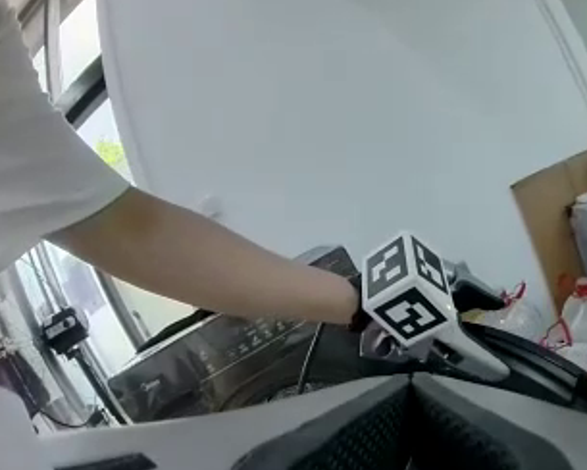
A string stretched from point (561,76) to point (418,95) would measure 0.75 m.
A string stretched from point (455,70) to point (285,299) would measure 1.31 m.
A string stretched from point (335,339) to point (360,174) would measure 0.87 m.
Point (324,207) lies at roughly 1.35 m from the camera.
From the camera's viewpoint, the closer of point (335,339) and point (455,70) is point (335,339).
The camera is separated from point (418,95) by 1.13 m.
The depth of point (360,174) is 1.27 m.
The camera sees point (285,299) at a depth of 0.30 m.
